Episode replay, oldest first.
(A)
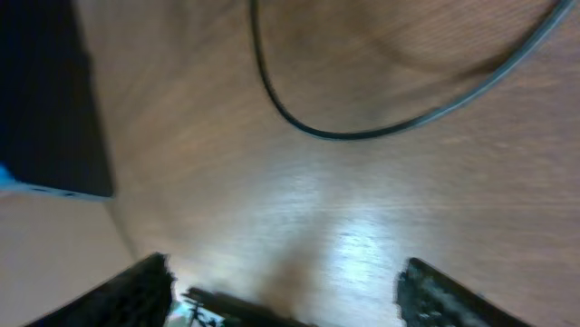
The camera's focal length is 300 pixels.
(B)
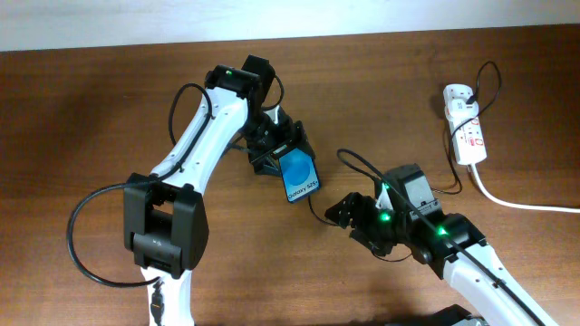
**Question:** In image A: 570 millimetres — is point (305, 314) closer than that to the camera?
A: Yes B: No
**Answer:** A

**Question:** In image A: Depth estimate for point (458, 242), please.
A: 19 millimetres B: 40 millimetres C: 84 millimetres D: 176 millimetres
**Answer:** D

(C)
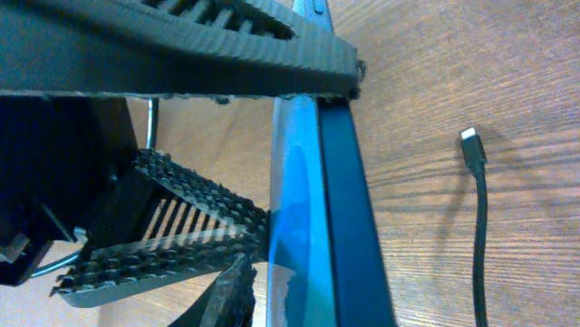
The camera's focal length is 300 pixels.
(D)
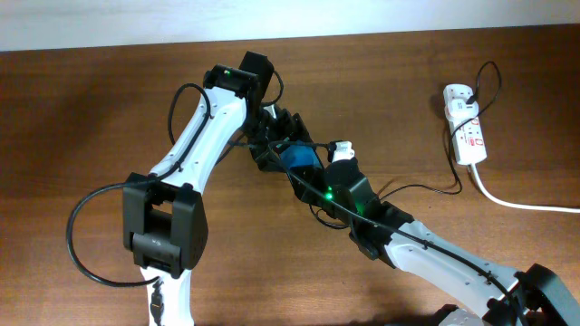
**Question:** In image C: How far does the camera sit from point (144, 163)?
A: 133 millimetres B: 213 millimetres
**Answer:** A

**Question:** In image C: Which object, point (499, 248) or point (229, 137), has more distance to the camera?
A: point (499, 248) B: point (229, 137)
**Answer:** B

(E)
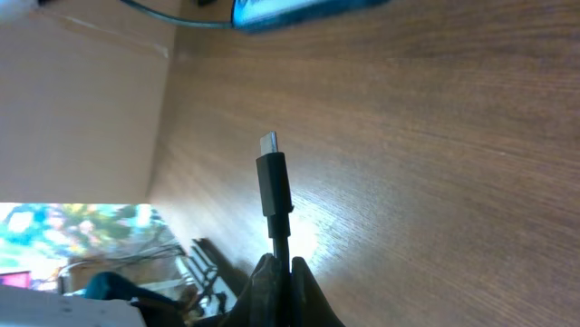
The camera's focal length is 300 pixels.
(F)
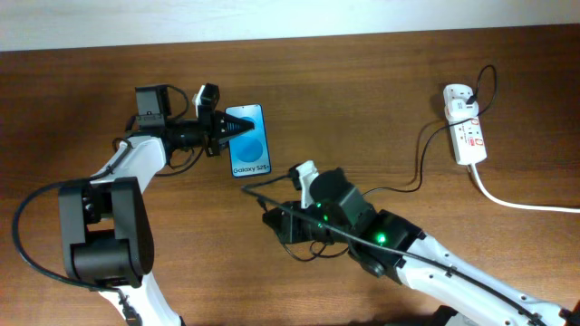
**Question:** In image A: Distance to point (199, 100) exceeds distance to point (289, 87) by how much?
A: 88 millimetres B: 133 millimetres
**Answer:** A

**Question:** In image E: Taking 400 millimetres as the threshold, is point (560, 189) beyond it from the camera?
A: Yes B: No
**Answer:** B

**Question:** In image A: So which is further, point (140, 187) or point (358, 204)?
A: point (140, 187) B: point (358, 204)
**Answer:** A

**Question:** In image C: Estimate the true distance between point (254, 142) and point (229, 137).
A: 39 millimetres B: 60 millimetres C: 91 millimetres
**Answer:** B

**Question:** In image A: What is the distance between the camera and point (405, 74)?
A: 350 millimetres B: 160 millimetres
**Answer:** B

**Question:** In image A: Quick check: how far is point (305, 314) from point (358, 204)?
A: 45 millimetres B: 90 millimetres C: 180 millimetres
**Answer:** C

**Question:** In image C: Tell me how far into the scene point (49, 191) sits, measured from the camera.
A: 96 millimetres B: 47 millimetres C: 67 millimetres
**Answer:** A

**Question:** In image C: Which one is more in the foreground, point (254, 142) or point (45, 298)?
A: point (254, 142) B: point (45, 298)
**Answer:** A

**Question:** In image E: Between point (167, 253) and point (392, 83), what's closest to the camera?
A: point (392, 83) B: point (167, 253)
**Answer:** A

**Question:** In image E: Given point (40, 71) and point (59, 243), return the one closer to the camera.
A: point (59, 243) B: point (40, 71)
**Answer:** B

